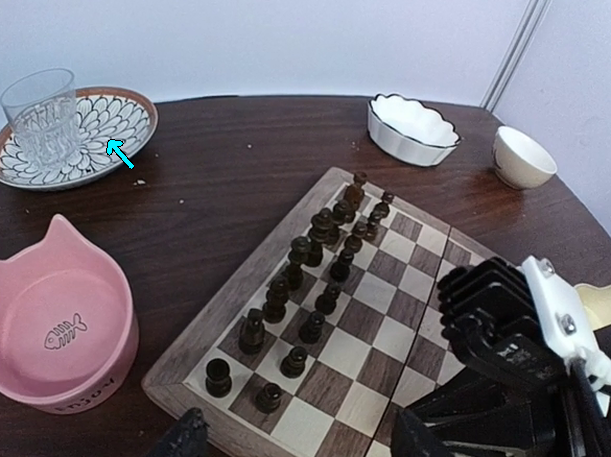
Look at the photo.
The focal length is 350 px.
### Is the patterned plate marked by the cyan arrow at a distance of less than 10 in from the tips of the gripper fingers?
No

